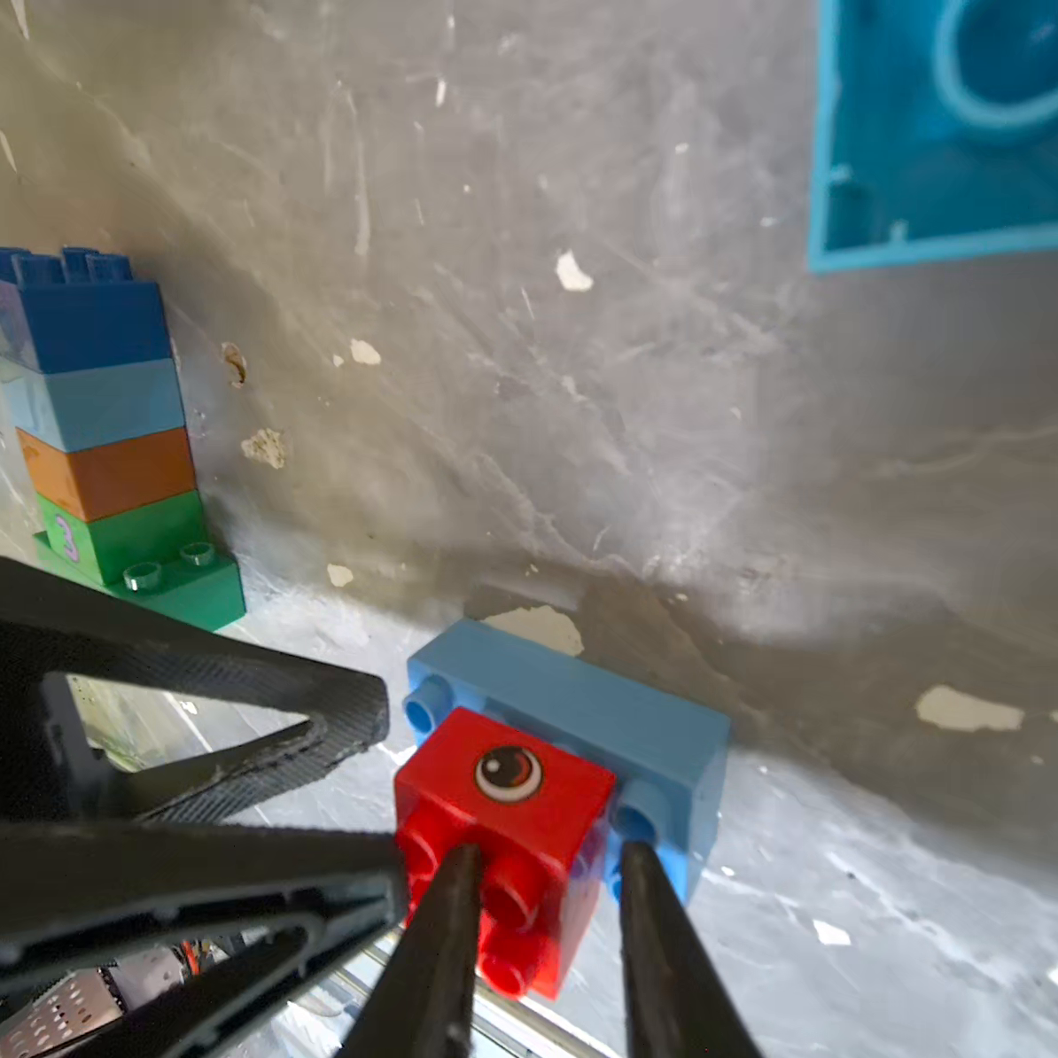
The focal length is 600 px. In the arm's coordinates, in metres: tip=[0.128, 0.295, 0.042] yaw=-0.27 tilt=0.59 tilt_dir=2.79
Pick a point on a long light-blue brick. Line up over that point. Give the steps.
Long light-blue brick: pixel (589, 699)
Spot straight below the gripper: (541, 875)
Error right in the picture ≈ -0.006 m (as if seen from straight overhead; perspective puts the point's pixel right of the landing spot)
Error up in the picture ≈ 0.013 m
Picture right, in the arm's axes = (cos(yaw), sin(yaw)) = (cos(-0.27), sin(-0.27)) = (0.964, -0.267)
Picture up, in the arm's axes = (-sin(yaw), cos(yaw)) = (0.267, 0.964)
Move = error right · picture right + error up · picture up = -0.006 · (0.964, -0.267) + 0.013 · (0.267, 0.964) = (-0.002, 0.014) m
New position = tip + move = (0.128, 0.295) + (-0.002, 0.014) = (0.126, 0.309) m
Distance to move = √((-0.002)² + 0.014²) = 0.014 m
Already lined up (within 0.02 m)? 0.014 < 0.02, so yes
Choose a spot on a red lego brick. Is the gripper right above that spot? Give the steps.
Red lego brick: pixel (496, 782)
Spot straight below the gripper: (541, 875)
Error right in the picture ≈ -0.009 m
Error up in the picture ≈ 0.013 m
Picture right, in the arm's axes = (cos(yaw), sin(yaw)) = (cos(-0.27), sin(-0.27)) = (0.964, -0.267)
Picture up, in the arm's axes = (-sin(yaw), cos(yaw)) = (0.267, 0.964)
Move = error right · picture right + error up · picture up = -0.009 · (0.964, -0.267) + 0.013 · (0.267, 0.964) = (-0.005, 0.015) m
New position = tip + move = (0.128, 0.295) + (-0.005, 0.015) = (0.123, 0.310) m
Distance to move = √((-0.005)² + 0.015²) = 0.016 m
Lined up (within 0.02 m)? 0.016 < 0.02, so yes
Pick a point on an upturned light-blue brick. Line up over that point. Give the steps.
Upturned light-blue brick: pixel (1049, 120)
Spot straight below the gripper: (541, 875)
Error right in the picture ≈ 0.039 m
Error up in the picture ≈ 0.094 m
Picture right, in the arm's axes = (cos(yaw), sin(yaw)) = (cos(-0.27), sin(-0.27)) = (0.964, -0.267)
Picture up, in the arm's axes = (-sin(yaw), cos(yaw)) = (0.267, 0.964)
Move = error right · picture right + error up · picture up = 0.039 · (0.964, -0.267) + 0.094 · (0.267, 0.964) = (0.063, 0.080) m
New position = tip + move = (0.128, 0.295) + (0.063, 0.080) = (0.191, 0.375) m
Distance to move = √(0.063² + 0.080²) = 0.102 m
Already lined up (within 0.02 m)? 0.102 ≥ 0.02, so no
